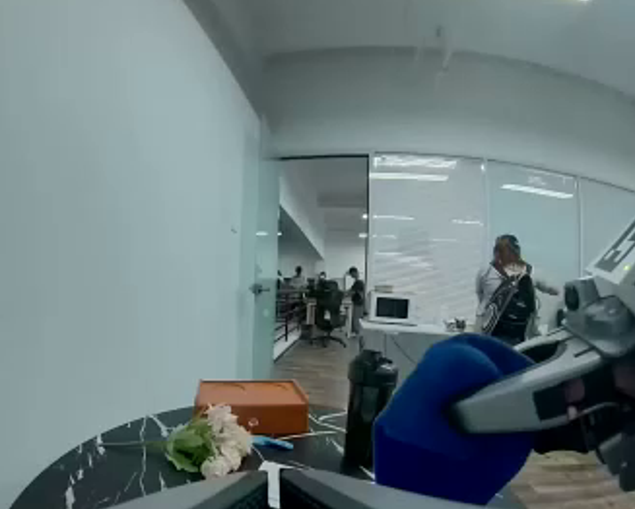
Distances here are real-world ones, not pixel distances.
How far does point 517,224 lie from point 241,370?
3.12 metres

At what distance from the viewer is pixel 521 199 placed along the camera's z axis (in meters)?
2.97

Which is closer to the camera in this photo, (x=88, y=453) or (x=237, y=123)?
(x=88, y=453)

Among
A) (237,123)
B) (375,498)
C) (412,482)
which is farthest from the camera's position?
(237,123)

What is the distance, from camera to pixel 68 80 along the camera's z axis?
26.75 inches

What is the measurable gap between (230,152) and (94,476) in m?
2.11

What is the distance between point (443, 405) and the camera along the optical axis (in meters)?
0.17

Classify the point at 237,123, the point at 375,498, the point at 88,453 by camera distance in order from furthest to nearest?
1. the point at 237,123
2. the point at 88,453
3. the point at 375,498

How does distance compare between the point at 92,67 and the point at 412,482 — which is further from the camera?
the point at 92,67

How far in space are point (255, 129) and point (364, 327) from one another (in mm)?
2091

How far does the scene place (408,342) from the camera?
2.44 m

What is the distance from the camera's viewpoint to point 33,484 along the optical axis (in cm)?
22.1

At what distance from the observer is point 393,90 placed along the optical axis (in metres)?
3.06

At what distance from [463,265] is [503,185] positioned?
3.247 ft

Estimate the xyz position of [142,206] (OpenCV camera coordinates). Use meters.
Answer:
(-0.698, -0.221, 1.076)

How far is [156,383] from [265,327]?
153.3 cm

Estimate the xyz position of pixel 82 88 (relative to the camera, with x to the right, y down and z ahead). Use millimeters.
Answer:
(-721, -589, 740)

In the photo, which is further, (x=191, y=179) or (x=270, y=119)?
(x=270, y=119)

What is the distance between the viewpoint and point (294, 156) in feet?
10.28

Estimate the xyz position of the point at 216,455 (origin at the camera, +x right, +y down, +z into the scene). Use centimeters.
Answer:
(-15.3, 31.4, 36.9)

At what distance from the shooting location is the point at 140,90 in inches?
41.53

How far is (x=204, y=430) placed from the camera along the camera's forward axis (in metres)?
0.40

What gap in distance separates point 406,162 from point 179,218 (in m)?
2.50
